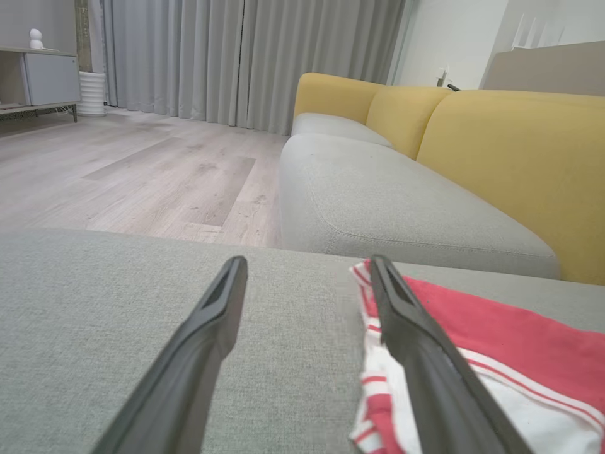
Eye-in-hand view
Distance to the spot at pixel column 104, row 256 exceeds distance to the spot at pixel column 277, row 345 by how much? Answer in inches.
3.5 inches.

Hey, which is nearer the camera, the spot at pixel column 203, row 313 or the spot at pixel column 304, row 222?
The spot at pixel column 203, row 313.

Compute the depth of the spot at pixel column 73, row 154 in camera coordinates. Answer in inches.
67.3 inches.

